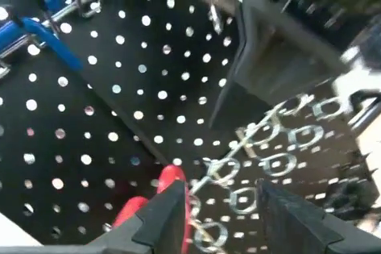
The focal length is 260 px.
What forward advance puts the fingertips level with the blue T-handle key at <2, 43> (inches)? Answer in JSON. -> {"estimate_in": 2.4}
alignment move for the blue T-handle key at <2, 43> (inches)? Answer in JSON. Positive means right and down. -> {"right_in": -4.9, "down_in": -2.4}
